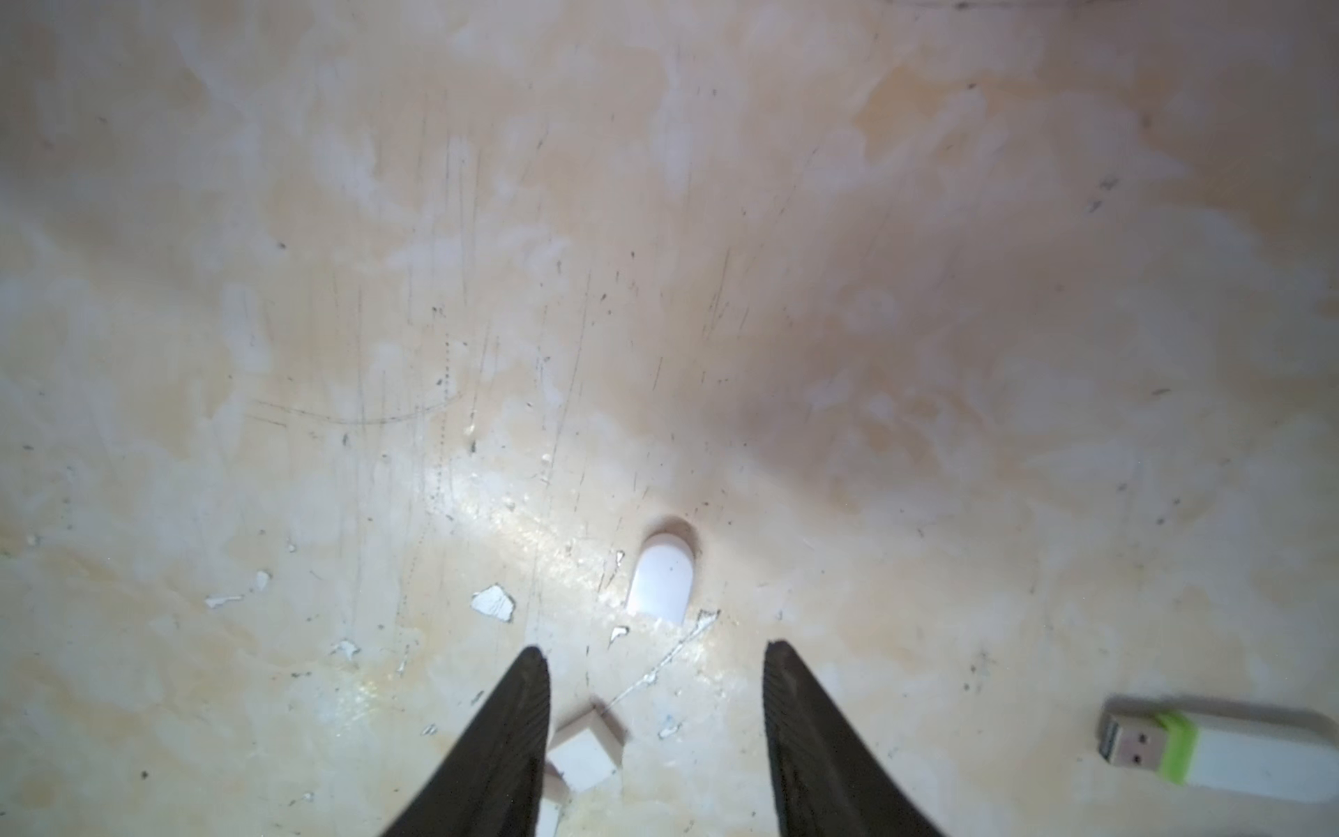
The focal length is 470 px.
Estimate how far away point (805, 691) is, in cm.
7.8
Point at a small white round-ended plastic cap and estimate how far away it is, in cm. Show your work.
Location: (662, 578)
Edges: (653, 618), (675, 535)
Apparent span = √((675 - 653)² + (618 - 535)²) = 86 px
Real span ≈ 2.4 cm
Distance from the camera = focal length × real span / apparent span = 470 × 2.4 / 86 = 13.1 cm
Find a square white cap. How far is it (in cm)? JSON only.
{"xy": [582, 755], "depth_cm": 14.4}
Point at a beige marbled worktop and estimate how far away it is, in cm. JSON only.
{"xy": [942, 291], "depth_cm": 11.6}
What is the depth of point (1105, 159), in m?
0.107
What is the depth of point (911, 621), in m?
0.131
